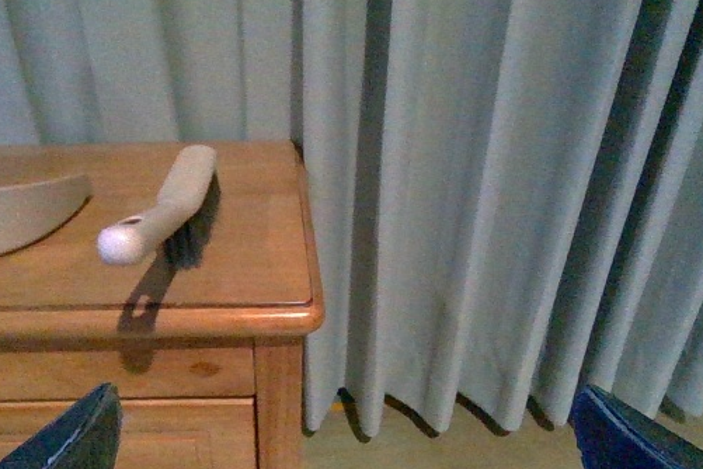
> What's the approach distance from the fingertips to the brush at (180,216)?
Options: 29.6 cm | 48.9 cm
29.6 cm
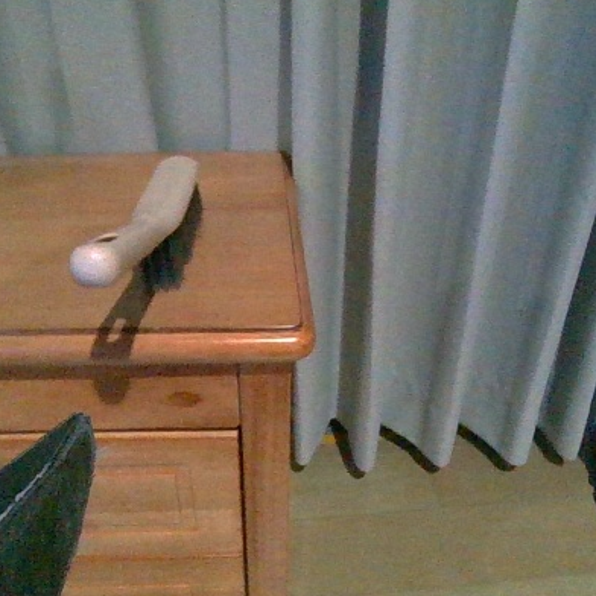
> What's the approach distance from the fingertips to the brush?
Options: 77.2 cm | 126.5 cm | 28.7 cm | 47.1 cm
28.7 cm
